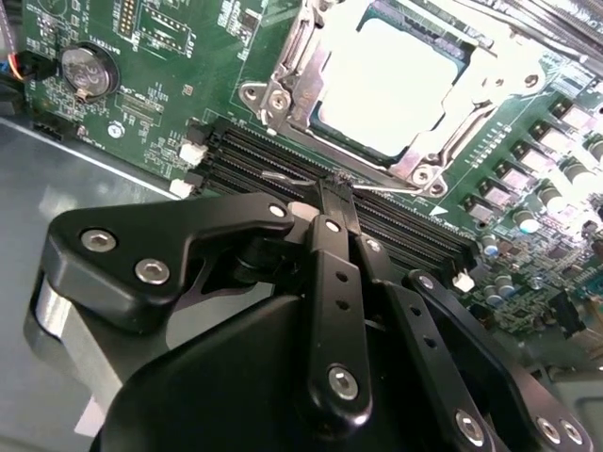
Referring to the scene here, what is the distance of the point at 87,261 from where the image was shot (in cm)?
6.7

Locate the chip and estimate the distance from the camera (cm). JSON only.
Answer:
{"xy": [390, 80], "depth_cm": 13.9}

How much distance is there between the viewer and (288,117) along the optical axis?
0.155 m

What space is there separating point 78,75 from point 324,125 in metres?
0.107

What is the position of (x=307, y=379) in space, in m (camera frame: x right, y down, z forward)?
(0.001, 0.026, 0.062)

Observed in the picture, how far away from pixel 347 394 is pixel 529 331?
8.40 inches

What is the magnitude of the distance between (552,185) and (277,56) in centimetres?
13.2

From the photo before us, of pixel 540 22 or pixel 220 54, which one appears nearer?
pixel 540 22

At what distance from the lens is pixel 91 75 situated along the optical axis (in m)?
0.156

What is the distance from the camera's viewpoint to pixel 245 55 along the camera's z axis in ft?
0.486

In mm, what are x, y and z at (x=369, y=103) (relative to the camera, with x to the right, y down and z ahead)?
(27, -47, 146)

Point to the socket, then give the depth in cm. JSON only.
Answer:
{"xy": [283, 99], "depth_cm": 15.1}

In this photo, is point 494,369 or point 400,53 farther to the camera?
point 400,53

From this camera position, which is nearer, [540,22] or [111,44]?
[540,22]

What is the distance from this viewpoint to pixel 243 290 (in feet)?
0.368

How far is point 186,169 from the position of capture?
0.186 meters

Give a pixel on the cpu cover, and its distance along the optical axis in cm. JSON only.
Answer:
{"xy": [283, 76], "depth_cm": 14.6}

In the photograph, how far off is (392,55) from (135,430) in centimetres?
13.5

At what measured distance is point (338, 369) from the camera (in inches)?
2.59

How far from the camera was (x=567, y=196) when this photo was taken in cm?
16.5
